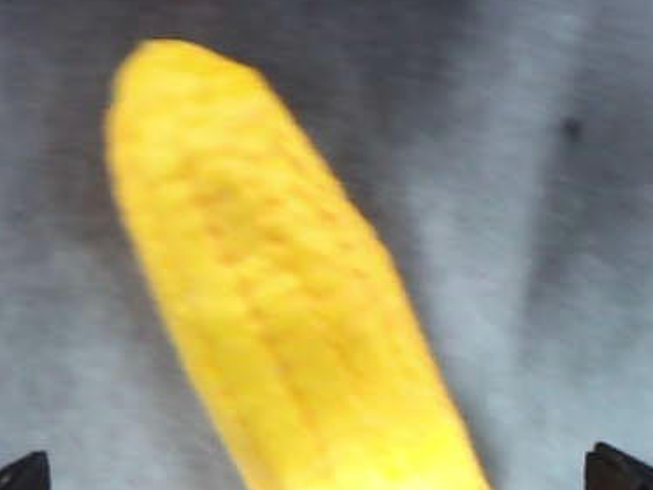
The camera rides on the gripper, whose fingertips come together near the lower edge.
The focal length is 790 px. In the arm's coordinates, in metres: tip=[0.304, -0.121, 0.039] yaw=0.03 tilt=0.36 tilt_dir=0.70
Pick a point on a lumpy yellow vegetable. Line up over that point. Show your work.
Lumpy yellow vegetable: at (325, 471)
Where the gripper would land: (319, 473)
Error right in the image ≈ -0.002 m
Error up in the image ≈ 0.004 m
Image right, in the arm's axes = (cos(yaw), sin(yaw)) = (cos(0.03), sin(0.03)) = (1.000, 0.030)
Image up, in the arm's axes = (-sin(yaw), cos(yaw)) = (-0.030, 1.000)
Move = error right × image right + error up × image up = -0.002 × (1.000, 0.030) + 0.004 × (-0.030, 1.000) = (-0.002, 0.004) m
Target = tip + move = (0.304, -0.121) + (-0.002, 0.004) = (0.302, -0.117) m
Distance to move = √((-0.002)² + 0.004²) = 0.004 m
Lined up before moving (within 0.02 m)? 0.004 < 0.02, so yes
